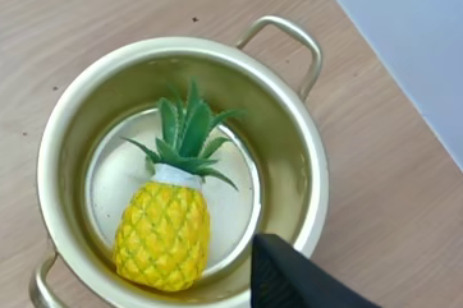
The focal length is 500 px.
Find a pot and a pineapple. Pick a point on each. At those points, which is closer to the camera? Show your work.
Pot: pixel (91, 170), depth ≈ 33.6 cm
Pineapple: pixel (164, 230), depth ≈ 27.8 cm
Depths: 27.8 < 33.6
Closer: pineapple
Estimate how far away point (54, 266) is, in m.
0.320
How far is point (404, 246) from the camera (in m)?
0.351
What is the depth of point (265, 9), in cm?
40.0
